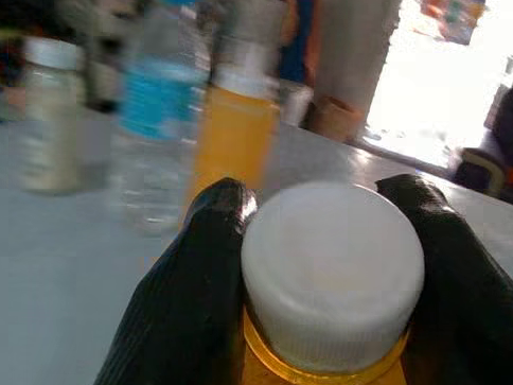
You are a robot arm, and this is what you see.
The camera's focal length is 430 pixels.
If you cropped rows off the bottom of the photo one at a time, which of the white cap located at (333, 256) or the bottle located at (52, 86) would disappear first?
Answer: the white cap
From the camera's perspective, is 'to the right of the white cap located at (333, 256)' a wrong description of where the bottle located at (52, 86) is?
Answer: yes
If a strip of tape covers one side edge of the picture far enough to hide the white cap located at (333, 256) but not the bottle located at (52, 86), which edge is it on: right or left?
Answer: right
If a waterline drawn on the image rose steadily from its bottom edge, which of the white cap located at (333, 256) or the bottle located at (52, 86) would it reach first?
Answer: the white cap
